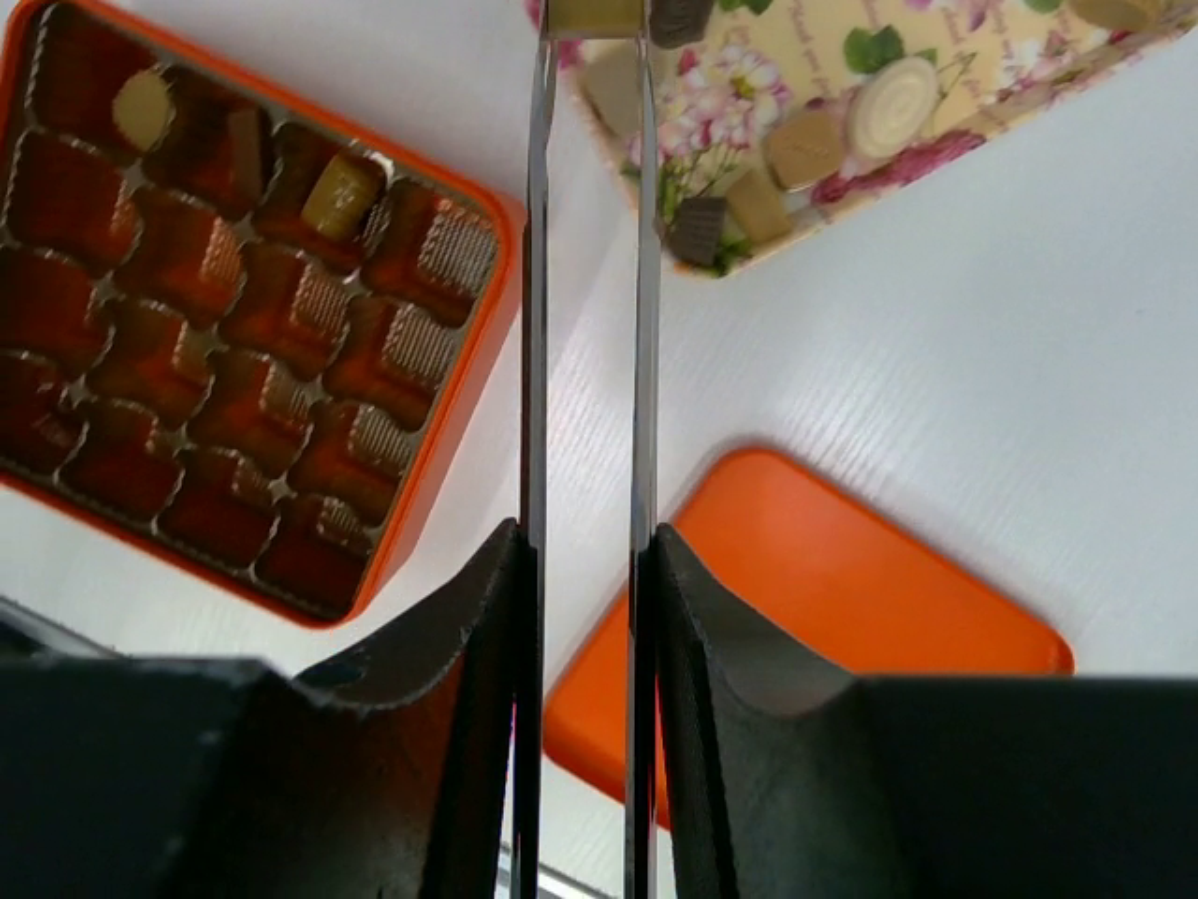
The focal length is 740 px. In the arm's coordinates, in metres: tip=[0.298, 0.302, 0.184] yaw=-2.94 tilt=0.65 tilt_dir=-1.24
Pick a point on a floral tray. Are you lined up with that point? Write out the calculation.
Floral tray: at (772, 57)
Going straight down, the gripper lands at: (634, 404)
Error right in the picture ≈ 0.048 m
Error up in the picture ≈ 0.132 m
Picture right, in the arm's axes = (cos(yaw), sin(yaw)) = (cos(-2.94), sin(-2.94)) = (-0.980, -0.200)
Picture up, in the arm's axes = (-sin(yaw), cos(yaw)) = (0.200, -0.980)
Move = error right × picture right + error up × picture up = 0.048 × (-0.980, -0.200) + 0.132 × (0.200, -0.980) = (-0.021, -0.139) m
Target = tip + move = (0.298, 0.302) + (-0.021, -0.139) = (0.277, 0.163) m
Distance to move = √((-0.021)² + (-0.139)²) = 0.141 m
Lined up (within 0.02 m)? 0.141 ≥ 0.02, so no
